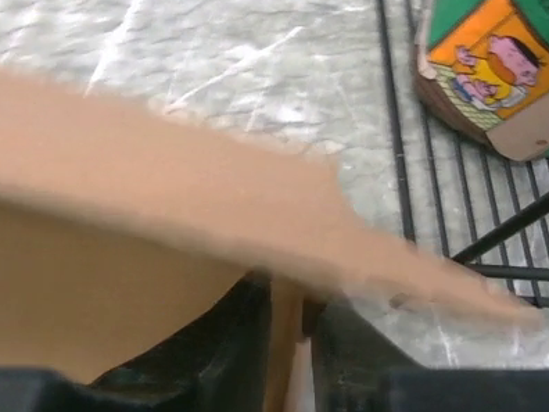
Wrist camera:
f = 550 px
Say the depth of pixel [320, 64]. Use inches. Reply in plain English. I'd estimate 11.4 in.
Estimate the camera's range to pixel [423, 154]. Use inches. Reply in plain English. 10.9 in or so.
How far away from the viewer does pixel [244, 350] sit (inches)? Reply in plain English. Pixel [244, 350] sits about 3.8 in away.
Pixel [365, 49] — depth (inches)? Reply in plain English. About 11.8 in.
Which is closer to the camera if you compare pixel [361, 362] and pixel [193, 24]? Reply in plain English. The closer one is pixel [361, 362].
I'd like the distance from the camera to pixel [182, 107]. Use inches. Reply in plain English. Maybe 10.3 in.
